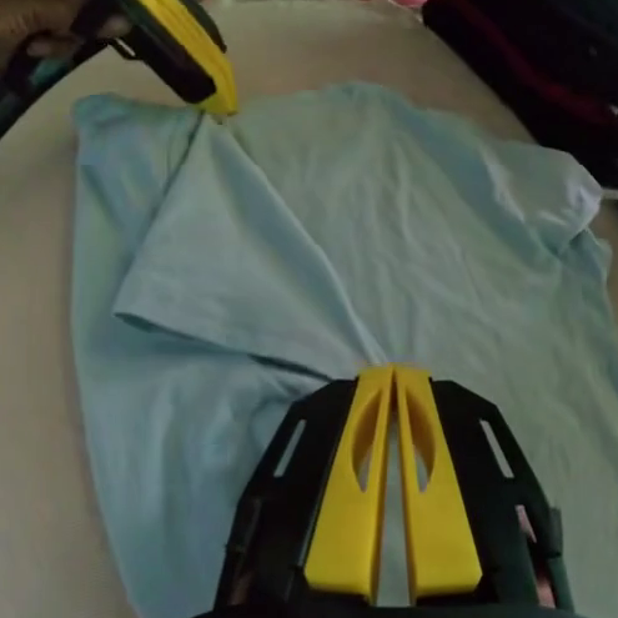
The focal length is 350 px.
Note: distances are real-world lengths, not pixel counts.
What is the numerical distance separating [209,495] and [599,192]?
384 mm

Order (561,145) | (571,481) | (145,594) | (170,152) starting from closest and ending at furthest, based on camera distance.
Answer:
(145,594), (571,481), (170,152), (561,145)

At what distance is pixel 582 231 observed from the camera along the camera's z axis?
0.223m

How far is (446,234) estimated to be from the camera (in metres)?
0.218

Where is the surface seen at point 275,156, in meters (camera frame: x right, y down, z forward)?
(-0.025, -0.101, 0.227)

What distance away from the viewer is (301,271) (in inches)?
7.52

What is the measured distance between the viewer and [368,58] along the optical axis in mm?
315

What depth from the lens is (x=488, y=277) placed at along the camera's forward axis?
209 millimetres

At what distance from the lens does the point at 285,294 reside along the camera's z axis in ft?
0.604

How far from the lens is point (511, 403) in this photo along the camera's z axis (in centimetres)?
17.3

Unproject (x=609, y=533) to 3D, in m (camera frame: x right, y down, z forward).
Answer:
(0.197, 0.146, 0.140)

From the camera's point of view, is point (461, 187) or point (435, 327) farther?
point (461, 187)

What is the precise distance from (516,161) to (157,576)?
37.1 cm

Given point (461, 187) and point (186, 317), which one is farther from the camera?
point (461, 187)

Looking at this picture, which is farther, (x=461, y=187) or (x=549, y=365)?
(x=461, y=187)

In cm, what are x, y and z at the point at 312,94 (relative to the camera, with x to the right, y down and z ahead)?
(-0.5, -17.6, 26.4)

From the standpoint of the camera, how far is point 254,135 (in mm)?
234

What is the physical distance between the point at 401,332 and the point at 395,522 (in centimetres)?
10.2

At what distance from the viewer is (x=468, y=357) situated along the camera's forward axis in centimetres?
18.2

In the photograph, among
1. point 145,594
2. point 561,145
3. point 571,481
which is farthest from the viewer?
point 561,145

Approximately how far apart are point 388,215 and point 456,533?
0.641 ft

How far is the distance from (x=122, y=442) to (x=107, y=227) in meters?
0.119

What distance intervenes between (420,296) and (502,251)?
8.4cm
